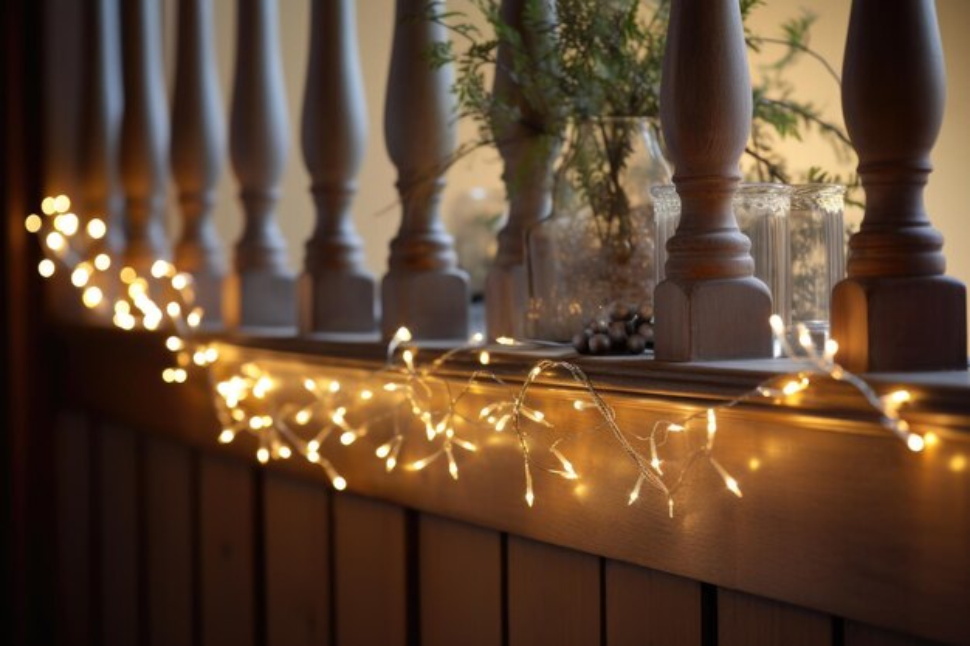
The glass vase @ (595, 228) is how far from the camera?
Close to 1.7 m.
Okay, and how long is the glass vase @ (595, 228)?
Roughly 0.2 m at its longest.
